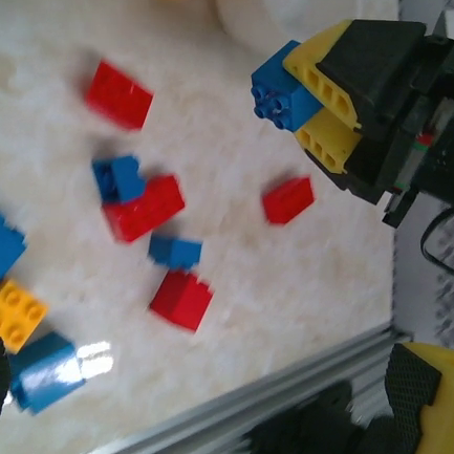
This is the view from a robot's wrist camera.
One person says the blue lego at pixel (x=283, y=101) is left of the red lego at pixel (x=115, y=95) in the camera view; another says right. Which word did the correct person use: right or left?

Right

With a dark bar growing down from the image's top, would the red lego at pixel (x=115, y=95) stay uncovered longer than the blue brick at pixel (x=121, y=185)?

No

If a caption for this image read 'the red lego at pixel (x=115, y=95) is on the left, the blue lego at pixel (x=283, y=101) is on the right', would the caption contain an error?

No

To move the blue brick at pixel (x=121, y=185) off the picture by the shortest route, should it be slid right or left?

Left

With pixel rows counted downward from the top edge, which has the larger row number, the red lego at pixel (x=115, y=95) or the blue brick at pixel (x=121, y=185)?

The blue brick

